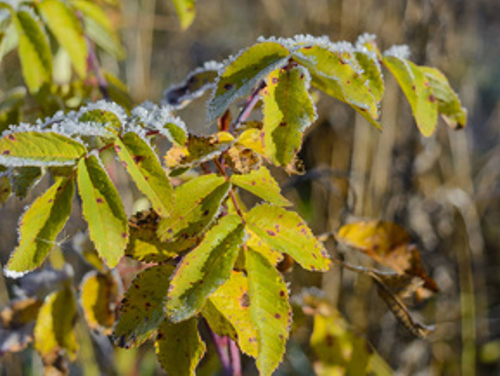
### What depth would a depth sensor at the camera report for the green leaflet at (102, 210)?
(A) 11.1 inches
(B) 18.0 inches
A

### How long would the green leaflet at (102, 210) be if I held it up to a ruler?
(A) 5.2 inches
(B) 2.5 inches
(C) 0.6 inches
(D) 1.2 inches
D

